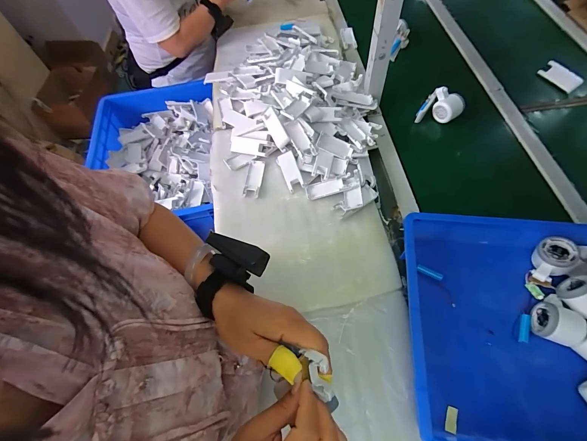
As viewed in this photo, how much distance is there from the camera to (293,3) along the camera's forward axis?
1056 mm

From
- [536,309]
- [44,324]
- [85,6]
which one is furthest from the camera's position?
[85,6]

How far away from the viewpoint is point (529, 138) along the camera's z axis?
2.389 ft

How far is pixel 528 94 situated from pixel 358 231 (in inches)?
28.92

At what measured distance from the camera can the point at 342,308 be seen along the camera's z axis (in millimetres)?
539

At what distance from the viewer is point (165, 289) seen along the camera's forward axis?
28.3 centimetres

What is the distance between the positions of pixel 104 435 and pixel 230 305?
0.133 m

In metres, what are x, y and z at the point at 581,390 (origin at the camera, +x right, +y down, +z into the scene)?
(0.438, 0.259, 0.442)

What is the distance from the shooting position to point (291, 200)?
2.156ft

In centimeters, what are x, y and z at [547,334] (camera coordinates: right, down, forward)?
(41.7, 18.7, 47.8)

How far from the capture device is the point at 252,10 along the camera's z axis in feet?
3.451

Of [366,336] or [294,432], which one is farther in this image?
[366,336]

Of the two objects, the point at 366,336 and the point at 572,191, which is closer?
the point at 366,336

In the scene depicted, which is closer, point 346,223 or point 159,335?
point 159,335

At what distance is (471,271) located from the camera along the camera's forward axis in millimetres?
559

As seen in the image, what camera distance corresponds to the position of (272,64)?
826 millimetres

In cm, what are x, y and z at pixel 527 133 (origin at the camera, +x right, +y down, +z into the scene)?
(58.9, -22.0, 73.4)

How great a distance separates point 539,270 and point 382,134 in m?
0.432

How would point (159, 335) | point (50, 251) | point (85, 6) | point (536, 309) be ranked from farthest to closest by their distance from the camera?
point (85, 6) → point (536, 309) → point (159, 335) → point (50, 251)

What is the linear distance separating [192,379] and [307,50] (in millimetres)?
857

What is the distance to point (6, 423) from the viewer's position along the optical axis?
0.158 meters

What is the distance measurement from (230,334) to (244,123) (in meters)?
0.590

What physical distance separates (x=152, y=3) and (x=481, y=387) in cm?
126.7
